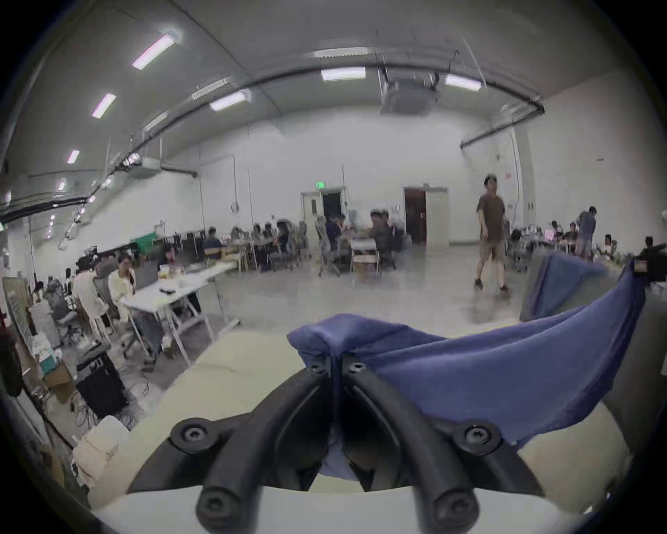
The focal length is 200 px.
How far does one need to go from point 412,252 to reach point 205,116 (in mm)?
8317

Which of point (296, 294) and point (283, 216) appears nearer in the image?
point (296, 294)

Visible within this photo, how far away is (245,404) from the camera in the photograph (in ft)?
2.024

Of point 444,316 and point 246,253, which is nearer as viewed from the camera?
point 444,316

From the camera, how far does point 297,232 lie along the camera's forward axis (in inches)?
209.61

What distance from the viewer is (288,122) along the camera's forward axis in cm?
598.0

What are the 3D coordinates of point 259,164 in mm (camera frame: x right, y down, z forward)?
(-2802, -3865, 6479)

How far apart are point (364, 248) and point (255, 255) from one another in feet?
9.531

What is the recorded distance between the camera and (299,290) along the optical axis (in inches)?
132.64

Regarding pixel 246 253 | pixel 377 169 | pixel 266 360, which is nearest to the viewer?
pixel 266 360

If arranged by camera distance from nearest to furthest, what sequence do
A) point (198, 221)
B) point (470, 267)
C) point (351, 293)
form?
1. point (351, 293)
2. point (470, 267)
3. point (198, 221)

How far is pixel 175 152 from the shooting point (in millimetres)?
6350

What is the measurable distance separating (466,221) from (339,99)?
6.290m

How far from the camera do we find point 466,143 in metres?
4.981

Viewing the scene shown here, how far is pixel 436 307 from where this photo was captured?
2437mm

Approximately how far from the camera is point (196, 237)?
22.349ft

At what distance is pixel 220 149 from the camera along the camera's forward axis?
250.98 inches

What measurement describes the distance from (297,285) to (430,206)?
5462 millimetres

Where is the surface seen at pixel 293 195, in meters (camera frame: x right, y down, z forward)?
(-1.432, -2.590, 6.683)

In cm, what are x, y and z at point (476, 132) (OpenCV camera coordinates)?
(545.9, -517.3, 506.1)

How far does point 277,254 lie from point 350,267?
1821 mm

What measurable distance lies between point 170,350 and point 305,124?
24.877 feet

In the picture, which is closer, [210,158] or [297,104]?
[297,104]
